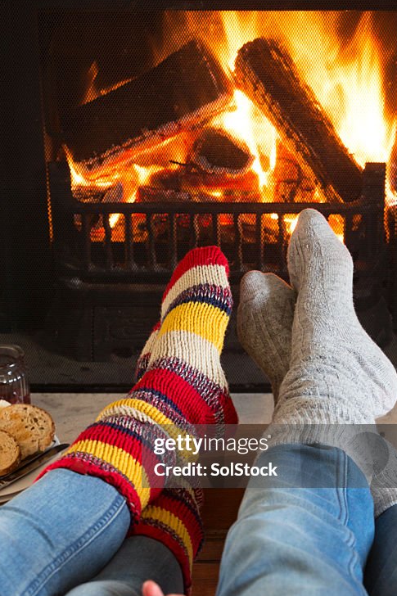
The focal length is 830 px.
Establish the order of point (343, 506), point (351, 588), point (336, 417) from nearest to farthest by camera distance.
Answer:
point (351, 588)
point (343, 506)
point (336, 417)

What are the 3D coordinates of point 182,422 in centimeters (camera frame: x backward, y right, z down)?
(-98, -2, 15)

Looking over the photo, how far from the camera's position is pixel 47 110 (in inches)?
56.7

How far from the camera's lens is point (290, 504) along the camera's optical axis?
0.67 metres

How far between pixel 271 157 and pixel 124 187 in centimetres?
27

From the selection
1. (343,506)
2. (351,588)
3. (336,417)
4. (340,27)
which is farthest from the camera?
(340,27)

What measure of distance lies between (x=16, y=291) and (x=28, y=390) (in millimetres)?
290

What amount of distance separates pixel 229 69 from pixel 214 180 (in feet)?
0.63

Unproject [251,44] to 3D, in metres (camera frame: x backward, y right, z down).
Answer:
(-1.42, 0.09, -0.43)

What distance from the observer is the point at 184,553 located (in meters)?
0.82

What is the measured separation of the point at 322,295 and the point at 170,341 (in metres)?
0.23

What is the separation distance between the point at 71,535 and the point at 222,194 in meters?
0.88

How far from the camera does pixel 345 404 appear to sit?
0.90m

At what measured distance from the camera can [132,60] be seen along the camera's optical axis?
1.40 m

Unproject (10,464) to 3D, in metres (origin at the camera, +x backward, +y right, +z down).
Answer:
(-1.01, -0.23, 0.20)

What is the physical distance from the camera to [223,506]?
106cm

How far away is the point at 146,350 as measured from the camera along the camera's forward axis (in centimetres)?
126

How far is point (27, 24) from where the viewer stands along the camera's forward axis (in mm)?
1393

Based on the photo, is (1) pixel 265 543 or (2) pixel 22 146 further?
(2) pixel 22 146

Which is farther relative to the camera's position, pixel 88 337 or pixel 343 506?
pixel 88 337

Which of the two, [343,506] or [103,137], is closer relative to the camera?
[343,506]

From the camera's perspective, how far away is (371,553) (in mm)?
761

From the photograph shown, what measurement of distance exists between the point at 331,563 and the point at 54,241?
101cm
